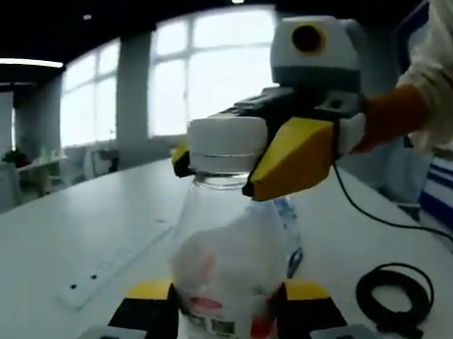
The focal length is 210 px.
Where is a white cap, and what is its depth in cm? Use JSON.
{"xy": [226, 143], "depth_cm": 6.9}
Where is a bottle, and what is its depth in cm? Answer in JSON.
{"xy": [228, 261], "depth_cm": 7.8}
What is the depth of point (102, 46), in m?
2.453
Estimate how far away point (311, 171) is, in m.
0.082
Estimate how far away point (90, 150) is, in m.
2.381
